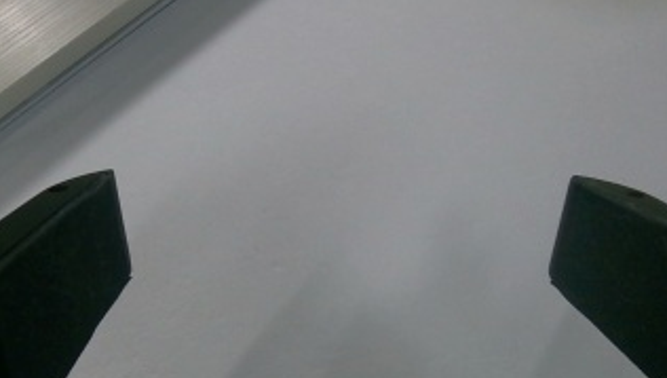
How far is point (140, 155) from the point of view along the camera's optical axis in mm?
179

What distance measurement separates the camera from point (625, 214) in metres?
0.077

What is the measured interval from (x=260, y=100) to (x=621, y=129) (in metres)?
0.135

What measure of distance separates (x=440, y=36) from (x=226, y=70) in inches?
3.72

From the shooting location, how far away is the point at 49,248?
0.069 meters

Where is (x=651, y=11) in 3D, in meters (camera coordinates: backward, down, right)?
(-0.200, -0.074, 0.132)

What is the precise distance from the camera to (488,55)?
0.193m

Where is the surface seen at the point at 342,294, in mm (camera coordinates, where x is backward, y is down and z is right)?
(-140, 32, 3)

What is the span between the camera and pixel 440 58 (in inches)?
7.69

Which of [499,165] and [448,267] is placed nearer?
[448,267]

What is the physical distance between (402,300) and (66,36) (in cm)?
18.8

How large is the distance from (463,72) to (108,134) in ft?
0.488

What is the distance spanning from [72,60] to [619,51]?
9.20 inches

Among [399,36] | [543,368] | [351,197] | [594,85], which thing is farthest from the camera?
[399,36]

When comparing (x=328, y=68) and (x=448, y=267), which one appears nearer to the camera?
(x=448, y=267)

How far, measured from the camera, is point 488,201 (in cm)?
15.5

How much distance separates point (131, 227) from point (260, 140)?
0.058 metres

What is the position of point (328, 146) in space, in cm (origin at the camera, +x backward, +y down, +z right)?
(-17.4, -1.6, -0.2)

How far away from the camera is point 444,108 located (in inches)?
7.07

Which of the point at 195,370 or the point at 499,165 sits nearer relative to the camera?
the point at 195,370

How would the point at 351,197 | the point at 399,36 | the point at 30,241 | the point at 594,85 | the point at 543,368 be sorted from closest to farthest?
the point at 30,241
the point at 543,368
the point at 351,197
the point at 594,85
the point at 399,36

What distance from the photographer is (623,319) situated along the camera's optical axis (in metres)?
0.078

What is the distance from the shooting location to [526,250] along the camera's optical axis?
0.473ft
